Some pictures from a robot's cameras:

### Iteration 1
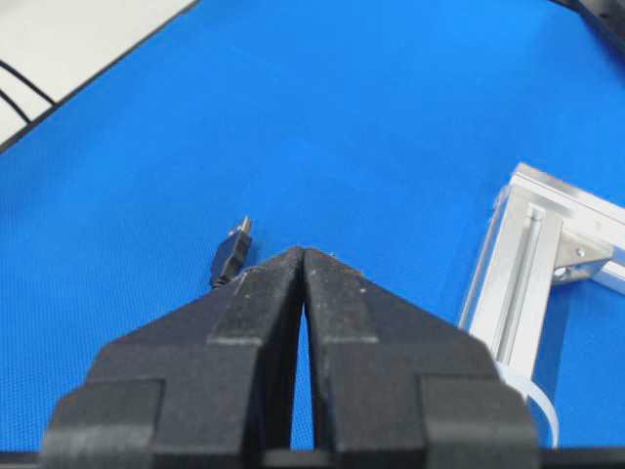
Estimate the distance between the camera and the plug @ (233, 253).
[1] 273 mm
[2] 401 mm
[1]
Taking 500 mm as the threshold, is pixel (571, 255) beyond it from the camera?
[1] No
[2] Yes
[1]
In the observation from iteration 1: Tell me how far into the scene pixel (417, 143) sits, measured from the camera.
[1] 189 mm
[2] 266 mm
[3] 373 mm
[3]
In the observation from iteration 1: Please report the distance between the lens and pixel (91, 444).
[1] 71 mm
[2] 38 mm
[1]

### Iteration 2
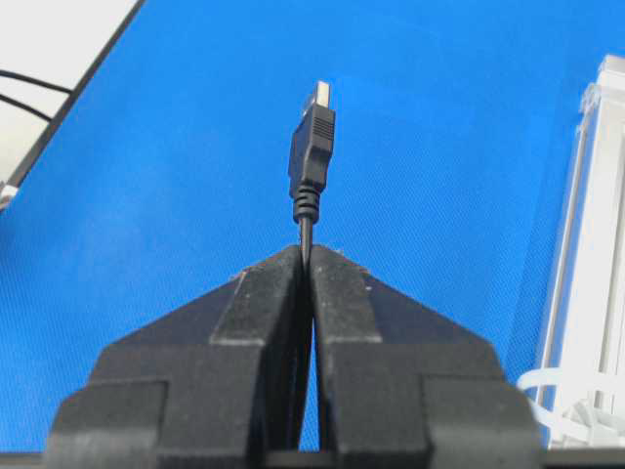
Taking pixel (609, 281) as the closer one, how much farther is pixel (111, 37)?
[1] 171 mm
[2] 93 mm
[2]
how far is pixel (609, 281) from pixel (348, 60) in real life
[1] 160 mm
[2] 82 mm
[1]

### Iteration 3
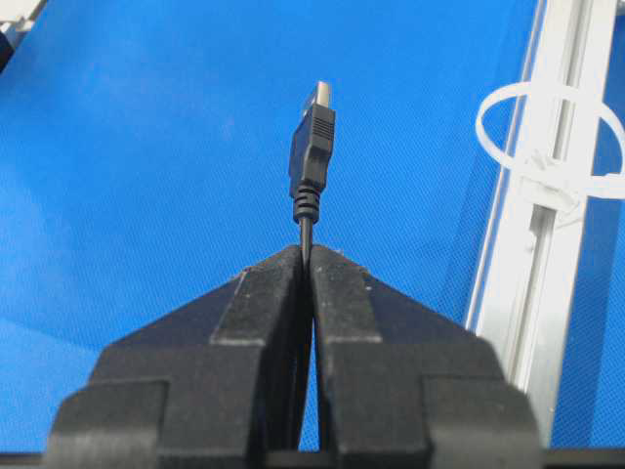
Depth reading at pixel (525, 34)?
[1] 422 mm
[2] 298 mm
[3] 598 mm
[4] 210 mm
[2]
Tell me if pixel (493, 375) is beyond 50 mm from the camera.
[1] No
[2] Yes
[2]
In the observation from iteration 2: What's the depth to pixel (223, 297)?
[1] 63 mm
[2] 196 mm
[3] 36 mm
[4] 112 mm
[4]
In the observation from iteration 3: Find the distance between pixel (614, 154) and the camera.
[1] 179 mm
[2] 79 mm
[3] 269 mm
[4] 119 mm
[3]
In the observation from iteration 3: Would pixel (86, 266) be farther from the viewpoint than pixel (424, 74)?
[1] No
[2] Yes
[1]
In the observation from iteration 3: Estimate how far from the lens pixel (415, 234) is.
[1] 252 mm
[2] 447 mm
[1]
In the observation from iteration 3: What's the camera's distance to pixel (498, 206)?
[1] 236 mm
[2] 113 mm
[1]
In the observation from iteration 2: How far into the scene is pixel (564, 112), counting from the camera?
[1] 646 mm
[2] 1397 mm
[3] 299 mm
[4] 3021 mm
[3]
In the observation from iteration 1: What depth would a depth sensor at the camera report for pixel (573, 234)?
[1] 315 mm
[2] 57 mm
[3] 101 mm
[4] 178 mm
[1]
